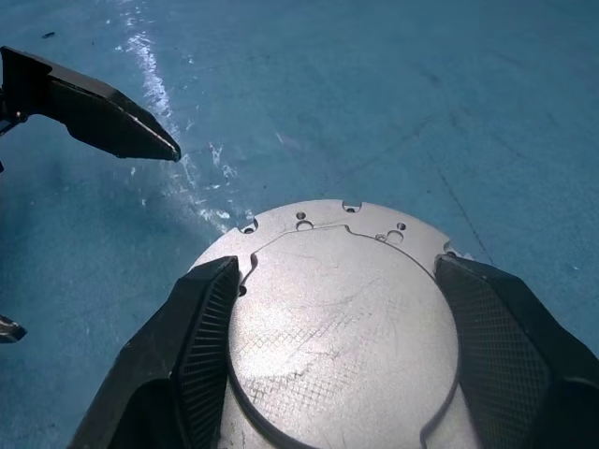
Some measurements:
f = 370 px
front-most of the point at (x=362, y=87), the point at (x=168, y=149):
The point at (x=168, y=149)
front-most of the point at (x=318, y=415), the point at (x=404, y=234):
The point at (x=318, y=415)
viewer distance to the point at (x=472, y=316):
86 mm
